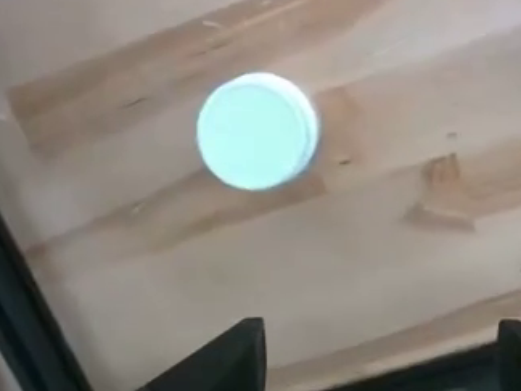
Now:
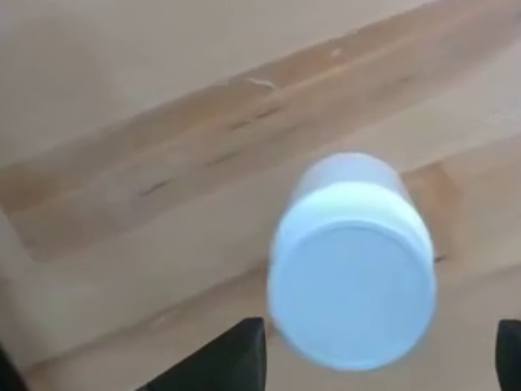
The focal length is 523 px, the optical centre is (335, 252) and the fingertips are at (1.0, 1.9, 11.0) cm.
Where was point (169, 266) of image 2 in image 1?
[143, 164]
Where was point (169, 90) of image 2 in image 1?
[146, 28]
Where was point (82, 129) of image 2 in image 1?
[81, 56]
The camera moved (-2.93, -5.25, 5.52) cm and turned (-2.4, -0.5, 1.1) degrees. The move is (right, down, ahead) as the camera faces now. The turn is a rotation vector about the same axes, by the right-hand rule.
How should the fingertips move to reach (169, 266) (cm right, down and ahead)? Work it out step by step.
Match in image 1: (143, 164)
Lens distortion: small
With the camera's turn undone = (143, 164) rotated by (2.4, 0.5, -1.1) degrees = (145, 145)
Disparity in y = 145 − 266 = -121 px
Pixels from centre = 145 − 252 = -107 px
Depth = (focal length × move down − pixels from centre × move ahead) ÷ disparity = (523 × (-5.25) − (-107) × 5.52) ÷ (-121) = (-2745.75 − (-590.64)) ÷ (-121) = -2155.11 ÷ (-121) = 17.8 cm
Right of the camera = (x − centre x) × depth ÷ focal length = (169 − 335) × 17.8 ÷ 523 = -5.6 cm
Down from the camera = (y − centre y) × depth ÷ focal length = (266 − 252) × 17.8 ÷ 523 = 0.5 cm
From the fingertips = (right, down, depth) − fingertips = (-5.6, 0.5, 17.8) − (1.0, 1.9, 11.0) = (-6.6, -1.4, 6.8) cm
Between the fingers? no
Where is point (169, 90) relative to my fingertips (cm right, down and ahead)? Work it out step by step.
Match in image 1: (146, 28)
Lens distortion: small
With the camera's turn undone = (146, 28) rotated by (2.4, 0.5, -1.1) degrees = (143, 6)
Disparity in y = 6 − 90 = -84 px
Pixels from centre = 6 − 252 = -246 px
Depth = (focal length × move down − pixels from centre × move ahead) ÷ disparity = (523 × (-5.25) − (-246) × 5.52) ÷ (-84) = (-2745.75 − (-1357.92)) ÷ (-84) = -1387.83 ÷ (-84) = 16.5 cm
Right of the camera = (x − centre x) × depth ÷ focal length = (169 − 335) × 16.5 ÷ 523 = -5.2 cm
Down from the camera = (y − centre y) × depth ÷ focal length = (90 − 252) × 16.5 ÷ 523 = -5.1 cm
From the fingertips = (right, down, depth) − fingertips = (-5.2, -5.1, 16.5) − (1.0, 1.9, 11.0) = (-6.2, -7.0, 5.5) cm
Between the fingers? no
